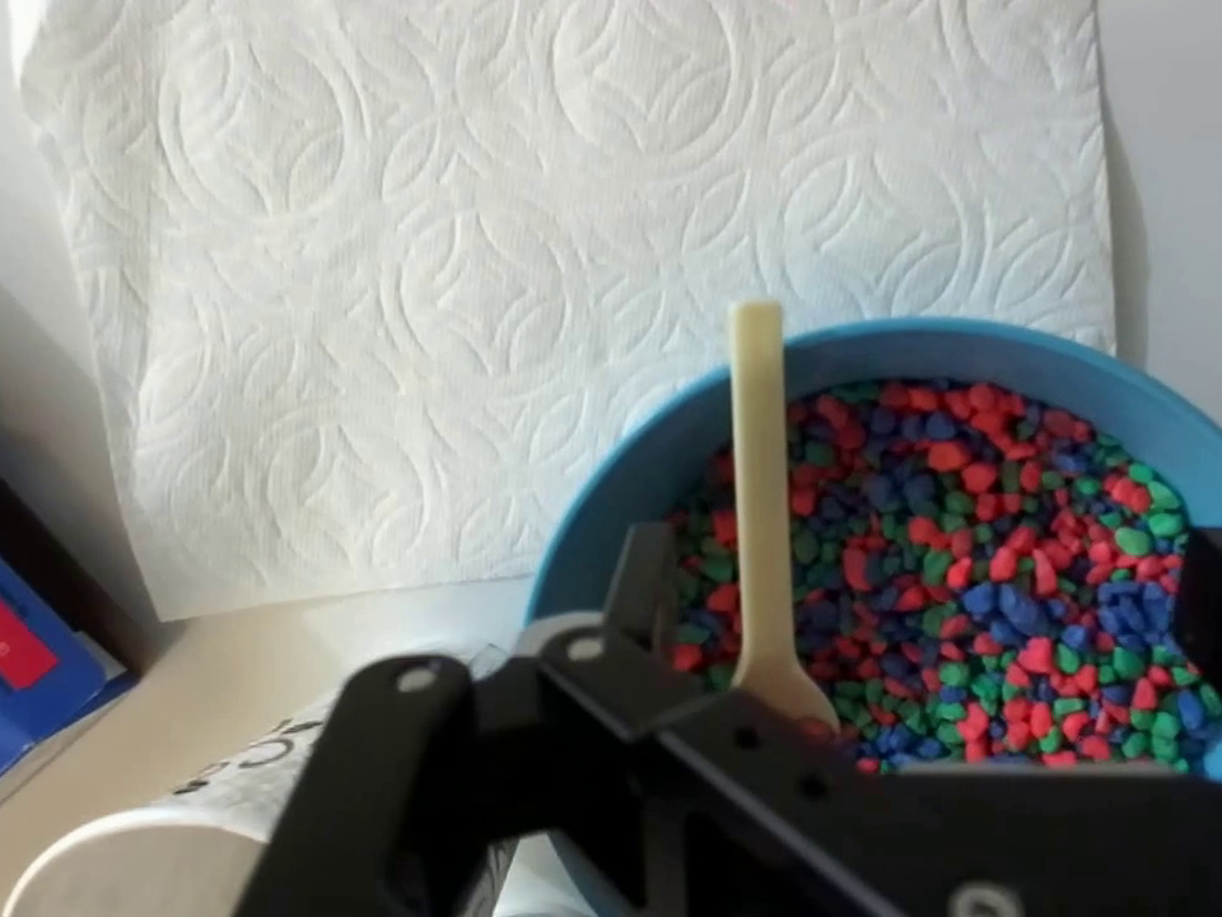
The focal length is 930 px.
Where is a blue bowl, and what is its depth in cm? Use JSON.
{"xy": [1148, 408], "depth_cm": 18.9}
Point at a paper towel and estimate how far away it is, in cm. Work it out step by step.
Pixel: (499, 256)
Edges: (83, 304), (1111, 265)
Size in the image = √((1111 - 83)² + (304 - 265)²) = 1029 px
Real size ≈ 28.2 cm
Depth = focal length × real size / size in the image = 930 × 28.2 / 1029 = 25.5 cm
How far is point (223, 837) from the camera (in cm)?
18.7
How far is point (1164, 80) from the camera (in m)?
0.23
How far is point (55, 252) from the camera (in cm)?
26.8
